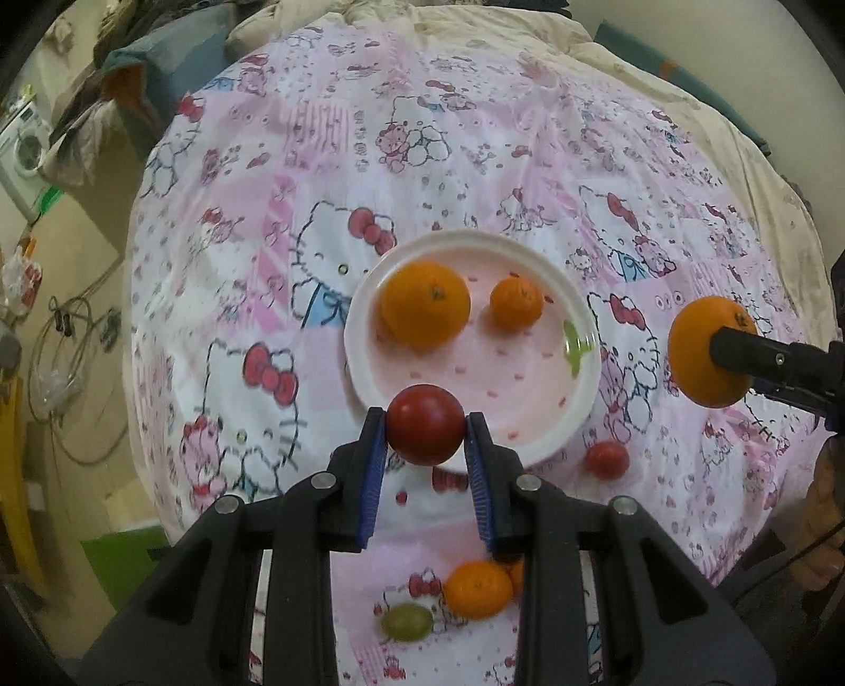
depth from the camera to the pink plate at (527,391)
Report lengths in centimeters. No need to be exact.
25
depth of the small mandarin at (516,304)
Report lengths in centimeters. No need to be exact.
24
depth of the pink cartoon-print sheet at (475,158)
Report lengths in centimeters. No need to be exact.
35
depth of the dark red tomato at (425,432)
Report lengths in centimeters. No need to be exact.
11
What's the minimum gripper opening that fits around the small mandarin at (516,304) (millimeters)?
44
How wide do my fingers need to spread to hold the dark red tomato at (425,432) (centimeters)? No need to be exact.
3
